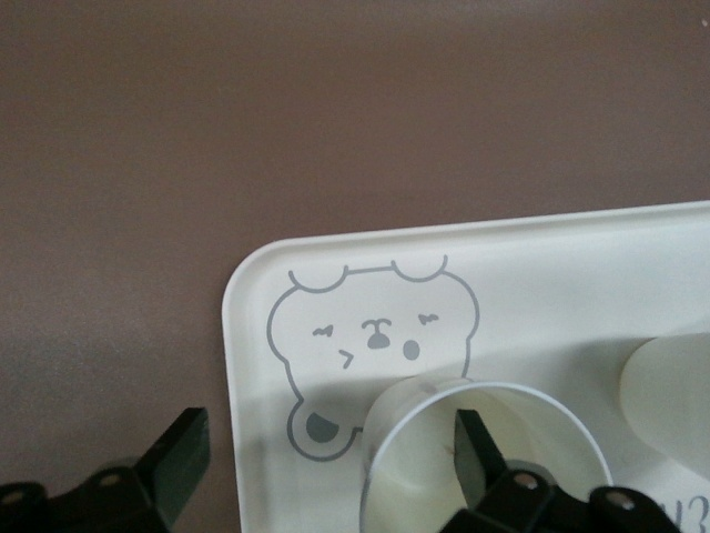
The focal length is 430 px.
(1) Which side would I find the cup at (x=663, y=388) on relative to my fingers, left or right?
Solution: Right.
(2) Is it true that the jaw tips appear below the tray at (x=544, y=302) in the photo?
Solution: Yes.
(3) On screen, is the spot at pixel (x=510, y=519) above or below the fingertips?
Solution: Below.
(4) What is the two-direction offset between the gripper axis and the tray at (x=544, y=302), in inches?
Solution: Right 4.1 inches, up 1.6 inches.
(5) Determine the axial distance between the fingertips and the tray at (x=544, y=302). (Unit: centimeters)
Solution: 5.8 centimeters.
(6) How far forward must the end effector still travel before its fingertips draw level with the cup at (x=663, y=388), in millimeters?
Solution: 22 millimeters.
